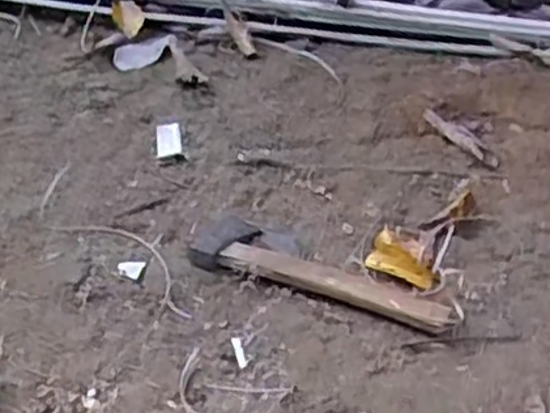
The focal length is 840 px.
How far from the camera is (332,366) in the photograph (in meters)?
0.75

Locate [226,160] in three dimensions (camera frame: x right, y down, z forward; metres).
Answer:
(-0.058, -0.056, 1.021)

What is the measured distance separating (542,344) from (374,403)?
0.18 m

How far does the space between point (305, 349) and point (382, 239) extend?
0.18 meters

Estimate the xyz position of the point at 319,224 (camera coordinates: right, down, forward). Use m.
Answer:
(0.049, 0.019, 0.924)

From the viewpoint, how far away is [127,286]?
0.84 m

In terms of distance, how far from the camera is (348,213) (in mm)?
943

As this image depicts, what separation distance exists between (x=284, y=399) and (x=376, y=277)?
179 millimetres

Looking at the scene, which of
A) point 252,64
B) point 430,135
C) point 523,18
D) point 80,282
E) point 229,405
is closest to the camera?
point 229,405

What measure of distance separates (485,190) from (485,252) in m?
0.12

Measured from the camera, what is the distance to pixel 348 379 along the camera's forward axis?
2.419 ft

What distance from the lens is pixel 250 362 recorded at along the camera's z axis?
2.517 feet

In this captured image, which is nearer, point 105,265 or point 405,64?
point 105,265

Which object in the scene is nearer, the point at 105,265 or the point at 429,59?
the point at 105,265

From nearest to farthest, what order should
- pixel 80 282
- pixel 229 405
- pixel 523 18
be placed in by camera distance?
pixel 229 405 < pixel 80 282 < pixel 523 18

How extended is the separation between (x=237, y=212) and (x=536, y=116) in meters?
0.43

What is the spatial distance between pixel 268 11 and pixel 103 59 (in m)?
0.29

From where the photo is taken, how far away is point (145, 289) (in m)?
0.84

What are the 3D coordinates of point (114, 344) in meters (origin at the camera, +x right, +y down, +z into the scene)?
(-0.146, 0.126, 0.774)

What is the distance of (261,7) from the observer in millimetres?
1385

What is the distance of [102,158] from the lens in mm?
1035

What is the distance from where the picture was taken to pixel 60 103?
1.14m

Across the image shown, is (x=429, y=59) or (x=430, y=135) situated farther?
(x=429, y=59)
